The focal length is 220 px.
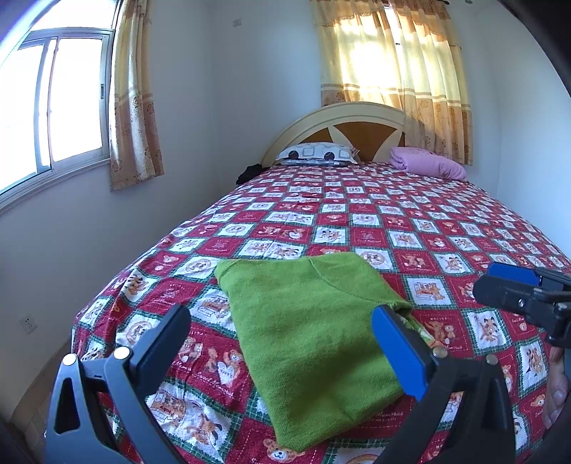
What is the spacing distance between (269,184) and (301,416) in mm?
983

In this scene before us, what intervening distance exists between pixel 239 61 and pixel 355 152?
1.428 metres

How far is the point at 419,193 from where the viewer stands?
78.0 centimetres

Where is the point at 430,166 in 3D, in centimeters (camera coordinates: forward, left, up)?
(111.6, -99.8, 50.7)

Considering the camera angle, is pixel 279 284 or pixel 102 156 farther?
pixel 102 156

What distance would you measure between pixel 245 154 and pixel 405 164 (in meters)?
1.405

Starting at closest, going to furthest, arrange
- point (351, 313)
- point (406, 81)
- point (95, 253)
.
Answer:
point (351, 313) < point (95, 253) < point (406, 81)

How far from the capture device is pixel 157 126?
1180 mm

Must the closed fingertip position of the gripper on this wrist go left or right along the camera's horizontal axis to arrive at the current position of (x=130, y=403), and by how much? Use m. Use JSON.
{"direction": "left", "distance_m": 0.041}

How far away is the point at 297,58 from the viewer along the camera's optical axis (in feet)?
4.671

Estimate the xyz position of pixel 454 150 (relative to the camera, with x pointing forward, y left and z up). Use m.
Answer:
(1.304, -1.513, 0.806)

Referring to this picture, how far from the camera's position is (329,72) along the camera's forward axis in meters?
1.374

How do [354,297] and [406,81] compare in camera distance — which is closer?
[354,297]

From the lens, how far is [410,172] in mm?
1160

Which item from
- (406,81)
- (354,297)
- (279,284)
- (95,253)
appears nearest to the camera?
(354,297)

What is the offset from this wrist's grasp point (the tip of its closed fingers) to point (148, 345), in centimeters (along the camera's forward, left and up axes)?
(-6.4, 4.9, -0.4)

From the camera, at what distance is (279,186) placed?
3.185ft

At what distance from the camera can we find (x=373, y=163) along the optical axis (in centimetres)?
156.1

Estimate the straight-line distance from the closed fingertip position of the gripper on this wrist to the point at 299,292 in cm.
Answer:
14.5

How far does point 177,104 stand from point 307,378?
1.837 meters

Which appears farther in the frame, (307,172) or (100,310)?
(307,172)

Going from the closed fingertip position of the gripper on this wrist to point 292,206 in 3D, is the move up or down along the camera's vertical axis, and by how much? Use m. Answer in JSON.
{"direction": "up", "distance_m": 0.157}

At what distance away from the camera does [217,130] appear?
6.178ft

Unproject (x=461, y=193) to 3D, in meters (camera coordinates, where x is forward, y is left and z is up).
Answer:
(0.811, -0.941, 0.258)

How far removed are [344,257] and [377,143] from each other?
1.650 m

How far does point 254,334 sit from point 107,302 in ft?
1.032

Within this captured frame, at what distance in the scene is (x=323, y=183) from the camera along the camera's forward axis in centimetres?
99.9
